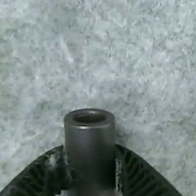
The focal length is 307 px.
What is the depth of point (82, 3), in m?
0.12
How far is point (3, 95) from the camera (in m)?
0.12
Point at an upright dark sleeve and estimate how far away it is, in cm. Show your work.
Location: (89, 158)
Endpoints: (68, 160), (115, 159)
Apparent size = √((115 - 68)² + (160 - 159)²) = 47 px
True size ≈ 1.7 cm
Depth = focal length · true size / apparent size = 307 · 1.7 / 47 = 11.1 cm
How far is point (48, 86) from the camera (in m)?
0.12
